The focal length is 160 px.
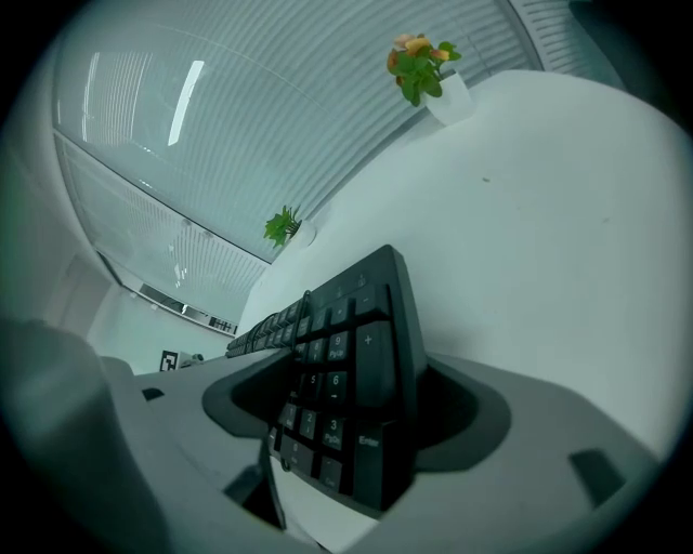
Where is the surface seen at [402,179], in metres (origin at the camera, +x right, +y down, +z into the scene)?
(0.079, -0.136, 0.206)

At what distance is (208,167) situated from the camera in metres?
0.33

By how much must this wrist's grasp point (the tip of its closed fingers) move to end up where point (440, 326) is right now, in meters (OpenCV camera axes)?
(0.071, -0.017, -0.006)

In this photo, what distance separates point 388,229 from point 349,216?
0.360 ft

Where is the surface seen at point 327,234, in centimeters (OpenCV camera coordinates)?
(-3.6, -7.7, 30.5)

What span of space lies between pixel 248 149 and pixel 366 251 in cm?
41.7

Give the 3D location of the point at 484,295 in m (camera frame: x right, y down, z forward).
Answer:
(0.089, 0.014, 0.086)

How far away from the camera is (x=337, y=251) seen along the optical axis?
0.810ft

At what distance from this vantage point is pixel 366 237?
20.7 centimetres

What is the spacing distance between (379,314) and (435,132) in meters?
0.29

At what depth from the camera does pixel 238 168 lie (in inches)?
13.87

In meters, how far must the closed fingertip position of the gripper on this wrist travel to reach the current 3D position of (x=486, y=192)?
0.18

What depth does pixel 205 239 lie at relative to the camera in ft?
1.75

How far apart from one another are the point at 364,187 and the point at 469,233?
0.22m

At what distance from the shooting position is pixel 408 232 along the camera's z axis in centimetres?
15.8

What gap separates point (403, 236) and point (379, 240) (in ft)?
0.10

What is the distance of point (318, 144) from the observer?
328 millimetres

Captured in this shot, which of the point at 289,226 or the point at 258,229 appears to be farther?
the point at 258,229

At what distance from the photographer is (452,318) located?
3.82 inches

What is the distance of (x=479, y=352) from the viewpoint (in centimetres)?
7.5

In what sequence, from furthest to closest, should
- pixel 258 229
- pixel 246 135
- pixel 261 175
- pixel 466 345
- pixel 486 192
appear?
pixel 258 229
pixel 261 175
pixel 246 135
pixel 486 192
pixel 466 345

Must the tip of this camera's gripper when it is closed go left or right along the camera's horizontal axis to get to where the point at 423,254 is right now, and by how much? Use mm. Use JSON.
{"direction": "right", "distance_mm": 75}

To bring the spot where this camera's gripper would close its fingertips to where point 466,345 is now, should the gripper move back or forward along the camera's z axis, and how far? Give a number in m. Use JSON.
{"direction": "back", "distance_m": 0.024}

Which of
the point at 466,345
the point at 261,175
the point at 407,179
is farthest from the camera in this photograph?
the point at 261,175

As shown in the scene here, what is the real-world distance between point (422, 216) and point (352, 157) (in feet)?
1.02

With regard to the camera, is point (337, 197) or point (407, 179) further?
point (337, 197)

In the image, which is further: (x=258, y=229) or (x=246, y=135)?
(x=258, y=229)
